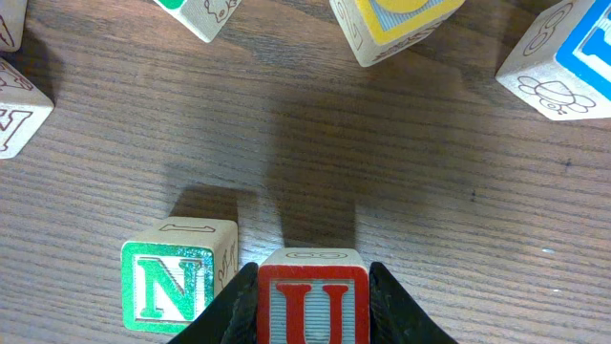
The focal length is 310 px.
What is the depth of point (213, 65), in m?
0.12
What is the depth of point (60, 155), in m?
0.12
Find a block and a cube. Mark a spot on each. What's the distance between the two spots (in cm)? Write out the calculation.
Block: pixel (555, 72), depth ≈ 9.2 cm
Cube: pixel (312, 310), depth ≈ 7.7 cm
Gap in the image plane ≈ 9.7 cm
Depth gap = 9.2 - 7.7 = 1.5 cm
Straight-line distance = √(gap in the image plane² + depth gap²) = √(9.7² + 1.5²) = 9.8 cm
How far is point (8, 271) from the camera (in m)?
0.13
